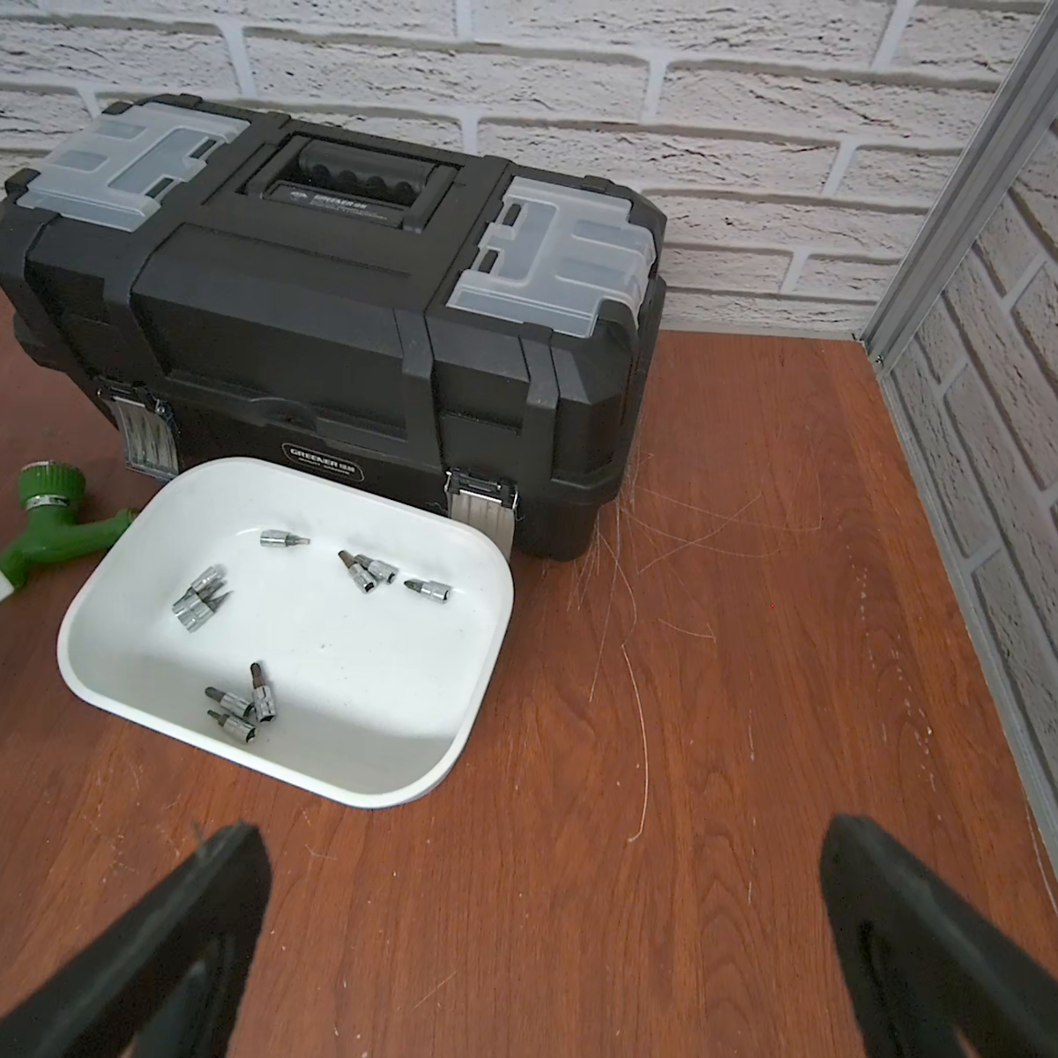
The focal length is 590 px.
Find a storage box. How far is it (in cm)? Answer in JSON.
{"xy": [380, 314], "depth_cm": 32.0}
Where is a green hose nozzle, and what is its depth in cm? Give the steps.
Pixel: (51, 482)
Opposite edges: (32, 463), (73, 558)
Size in the image = √((73 − 32)² + (558 − 463)²) = 103 px
Real size ≈ 7.1 cm
Distance from the camera = focal length × real size / size in the image = 590 × 7.1 / 103 = 40.7 cm
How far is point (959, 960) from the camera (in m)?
0.07
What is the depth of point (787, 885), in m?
0.34
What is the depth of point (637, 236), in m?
0.36
